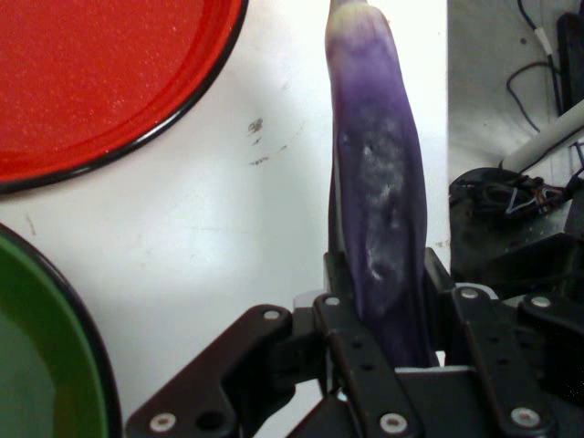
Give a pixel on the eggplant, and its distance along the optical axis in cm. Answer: (376, 202), 16.6 cm
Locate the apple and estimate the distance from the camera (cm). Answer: I can't spot any apple.
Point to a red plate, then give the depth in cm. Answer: (92, 82), 27.1 cm
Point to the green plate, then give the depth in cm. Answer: (36, 347), 23.2 cm
